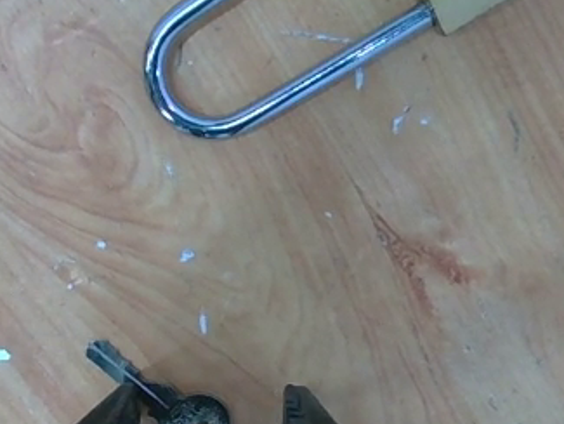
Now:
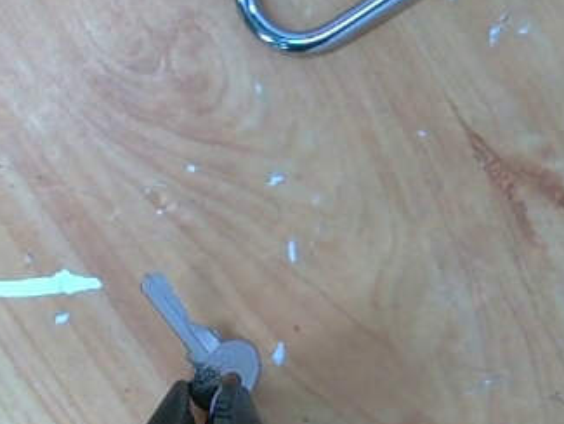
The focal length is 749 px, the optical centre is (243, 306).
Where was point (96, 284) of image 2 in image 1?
[4, 355]
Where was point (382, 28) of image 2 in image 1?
[291, 114]
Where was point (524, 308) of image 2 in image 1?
[421, 373]
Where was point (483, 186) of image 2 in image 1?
[385, 264]
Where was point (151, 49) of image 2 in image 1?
[58, 126]
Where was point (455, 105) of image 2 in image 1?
[360, 189]
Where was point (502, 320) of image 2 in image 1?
[401, 384]
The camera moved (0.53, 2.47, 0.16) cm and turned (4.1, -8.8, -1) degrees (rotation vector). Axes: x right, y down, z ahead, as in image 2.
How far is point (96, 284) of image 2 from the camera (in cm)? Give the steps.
In image 1: (4, 355)
Lens distortion: small
Without the rotation = (4, 355) rotated by (-4.1, 8.8, 1) degrees = (123, 403)
Parallax in y = 403 - 284 = 119 px
Pixels from centre = 403 - 306 = 97 px
Depth = (focal length * move down - pixels from centre * move ahead) / parallax = (749 * 2.47 - 97 * 0.16) / 119 = (1850.03 - 15.52) / 119 = 1834.51 / 119 = 15.4 cm
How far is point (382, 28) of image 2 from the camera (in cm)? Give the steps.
In image 1: (291, 114)
Lens distortion: small
Without the rotation = (291, 114) rotated by (-4.1, 8.8, 1) degrees = (410, 169)
Parallax in y = 169 - 28 = 141 px
Pixels from centre = 169 - 306 = -137 px
Depth = (focal length * move down - pixels from centre * move ahead) / parallax = (749 * 2.47 - (-137) * 0.16) / 141 = (1850.03 - (-21.92)) / 141 = 1871.95 / 141 = 13.3 cm
